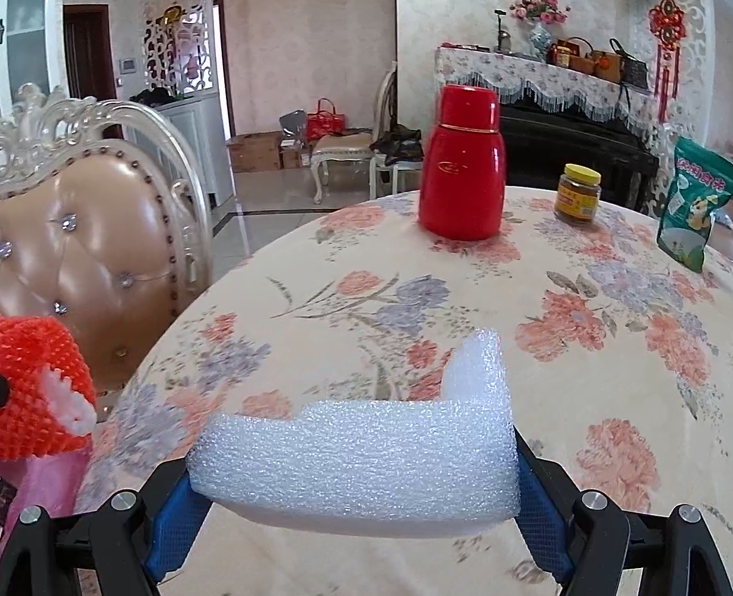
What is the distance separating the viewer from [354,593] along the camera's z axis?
0.559 feet

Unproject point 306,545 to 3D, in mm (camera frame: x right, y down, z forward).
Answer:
(-39, 160, 197)

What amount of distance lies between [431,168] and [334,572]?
518mm

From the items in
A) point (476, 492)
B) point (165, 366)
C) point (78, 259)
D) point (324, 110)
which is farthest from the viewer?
point (324, 110)

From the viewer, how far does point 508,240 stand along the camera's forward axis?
55.3cm

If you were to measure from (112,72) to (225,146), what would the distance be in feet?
4.390

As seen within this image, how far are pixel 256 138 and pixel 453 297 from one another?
12.392 feet

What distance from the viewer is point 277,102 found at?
3.481 m

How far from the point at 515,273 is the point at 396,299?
0.179 m

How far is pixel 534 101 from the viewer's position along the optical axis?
6.196ft

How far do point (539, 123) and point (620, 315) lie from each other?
1948 millimetres

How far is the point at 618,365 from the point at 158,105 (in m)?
3.417

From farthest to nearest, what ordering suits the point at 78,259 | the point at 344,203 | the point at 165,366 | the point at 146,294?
the point at 344,203
the point at 146,294
the point at 78,259
the point at 165,366

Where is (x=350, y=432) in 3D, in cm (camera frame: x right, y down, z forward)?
(-0.4, 3.6, 9.4)

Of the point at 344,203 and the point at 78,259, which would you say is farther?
the point at 344,203

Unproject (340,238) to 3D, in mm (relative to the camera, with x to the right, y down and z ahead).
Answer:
(-39, -91, 551)

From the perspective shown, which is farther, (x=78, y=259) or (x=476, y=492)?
(x=78, y=259)

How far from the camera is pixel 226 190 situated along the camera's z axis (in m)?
3.137

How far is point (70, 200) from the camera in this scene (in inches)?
14.99

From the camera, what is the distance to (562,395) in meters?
0.300

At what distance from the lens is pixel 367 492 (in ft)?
0.268

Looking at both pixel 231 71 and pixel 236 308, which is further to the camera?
pixel 231 71

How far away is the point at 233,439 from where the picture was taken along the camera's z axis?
0.094m
